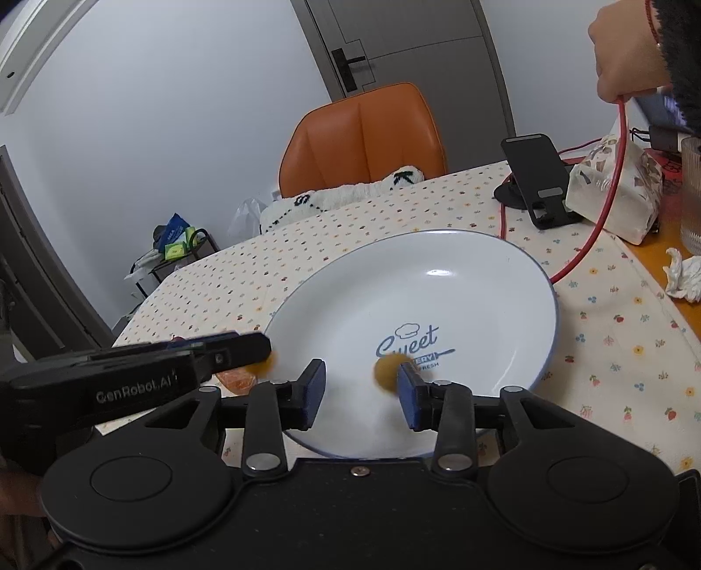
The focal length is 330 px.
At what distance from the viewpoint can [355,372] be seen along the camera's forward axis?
0.230 metres

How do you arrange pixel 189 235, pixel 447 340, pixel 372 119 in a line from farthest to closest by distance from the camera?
pixel 189 235 > pixel 372 119 > pixel 447 340

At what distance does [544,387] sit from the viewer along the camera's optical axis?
169 millimetres

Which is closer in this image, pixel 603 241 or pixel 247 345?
pixel 247 345

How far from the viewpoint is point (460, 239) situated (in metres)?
0.259

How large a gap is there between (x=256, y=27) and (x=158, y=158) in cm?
95.9

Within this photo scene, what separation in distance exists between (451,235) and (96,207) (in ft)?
8.365

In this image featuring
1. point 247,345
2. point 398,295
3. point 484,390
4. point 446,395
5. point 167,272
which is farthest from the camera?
point 167,272

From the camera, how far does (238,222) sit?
5.149 feet

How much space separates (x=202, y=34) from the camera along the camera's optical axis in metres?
1.186

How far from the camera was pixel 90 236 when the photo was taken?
1878 mm

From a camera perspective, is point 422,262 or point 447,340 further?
point 422,262

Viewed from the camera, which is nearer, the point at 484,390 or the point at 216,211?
the point at 484,390

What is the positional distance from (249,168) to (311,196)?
110.3cm

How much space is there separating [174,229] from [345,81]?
1.316m

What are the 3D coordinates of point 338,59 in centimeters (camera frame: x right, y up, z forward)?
(-10.5, 112.9, 131.2)

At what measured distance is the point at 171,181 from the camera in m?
1.686

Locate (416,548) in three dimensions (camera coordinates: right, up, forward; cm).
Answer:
(0.8, -3.7, 3.6)

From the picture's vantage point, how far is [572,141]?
94.8 cm

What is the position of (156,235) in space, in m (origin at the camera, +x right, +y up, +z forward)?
(-1.316, 0.352, 1.800)

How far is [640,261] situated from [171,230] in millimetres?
2114

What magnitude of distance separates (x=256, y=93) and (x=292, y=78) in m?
0.207

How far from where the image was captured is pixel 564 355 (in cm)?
17.8
